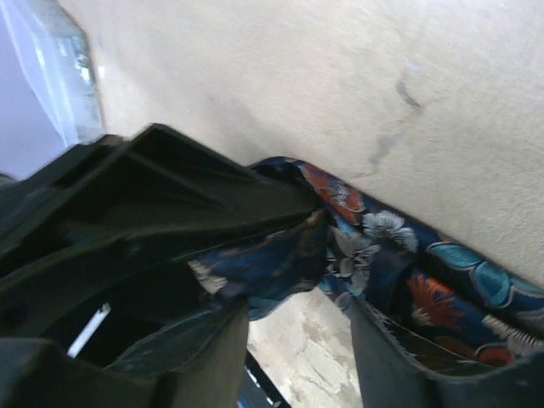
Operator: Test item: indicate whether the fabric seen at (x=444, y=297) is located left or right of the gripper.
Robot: Right
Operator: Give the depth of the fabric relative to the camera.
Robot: 0.119 m
